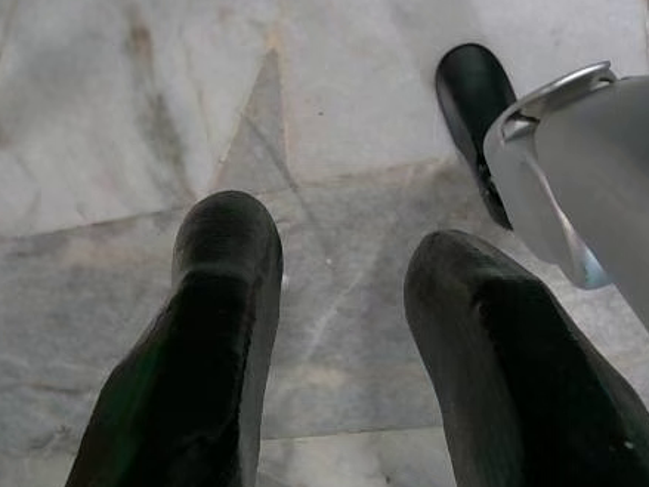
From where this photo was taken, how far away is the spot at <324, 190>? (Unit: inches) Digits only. 25.3
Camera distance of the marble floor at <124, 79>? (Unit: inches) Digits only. 25.3
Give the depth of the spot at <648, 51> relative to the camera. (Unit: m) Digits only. 0.562
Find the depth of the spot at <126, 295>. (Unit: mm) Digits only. 723
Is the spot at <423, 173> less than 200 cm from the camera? Yes.
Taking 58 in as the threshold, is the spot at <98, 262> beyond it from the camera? No.
